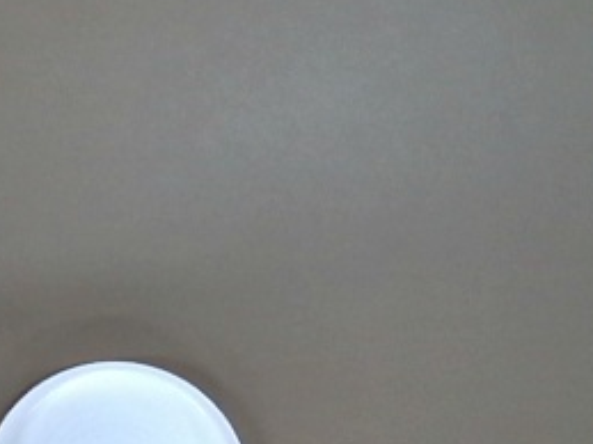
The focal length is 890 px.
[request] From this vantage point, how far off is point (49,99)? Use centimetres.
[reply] About 59.1cm.
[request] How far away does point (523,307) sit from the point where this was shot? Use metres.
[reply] About 0.643m.
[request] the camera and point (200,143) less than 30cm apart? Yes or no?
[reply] No.
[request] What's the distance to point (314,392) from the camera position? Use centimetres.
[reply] About 62.5cm.
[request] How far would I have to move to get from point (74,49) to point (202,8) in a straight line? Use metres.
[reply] About 0.091m.
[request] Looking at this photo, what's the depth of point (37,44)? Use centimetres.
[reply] About 58.8cm.
